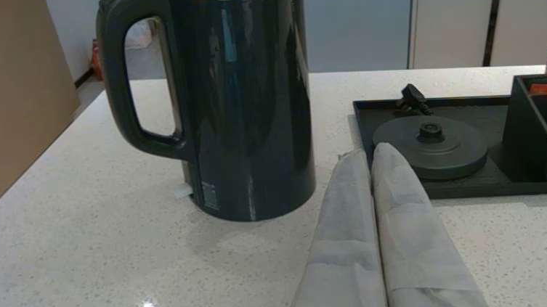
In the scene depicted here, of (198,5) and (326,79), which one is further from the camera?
(326,79)

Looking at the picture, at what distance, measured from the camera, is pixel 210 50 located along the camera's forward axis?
41.4 cm

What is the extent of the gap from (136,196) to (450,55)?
1822mm

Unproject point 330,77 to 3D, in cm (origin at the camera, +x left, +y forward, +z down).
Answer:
(-10.2, 83.8, -13.2)

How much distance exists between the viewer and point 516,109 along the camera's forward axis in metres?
0.548

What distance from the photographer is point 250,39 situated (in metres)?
0.412

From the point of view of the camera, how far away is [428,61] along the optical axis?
2.058m

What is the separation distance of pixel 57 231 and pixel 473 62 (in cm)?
196.2

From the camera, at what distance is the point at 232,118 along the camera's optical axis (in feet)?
1.444

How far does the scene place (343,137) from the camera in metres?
0.644

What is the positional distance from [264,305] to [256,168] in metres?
0.136

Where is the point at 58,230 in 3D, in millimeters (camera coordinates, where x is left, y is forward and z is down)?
(218, 506, 80)

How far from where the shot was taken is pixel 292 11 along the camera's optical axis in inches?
16.87

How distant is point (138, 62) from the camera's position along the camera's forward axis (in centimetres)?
368.4

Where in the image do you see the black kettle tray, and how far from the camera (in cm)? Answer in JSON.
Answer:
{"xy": [513, 183], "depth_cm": 50.5}

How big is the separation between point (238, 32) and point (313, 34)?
161.1 centimetres

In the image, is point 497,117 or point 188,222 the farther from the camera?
point 497,117

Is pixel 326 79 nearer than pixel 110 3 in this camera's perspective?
No
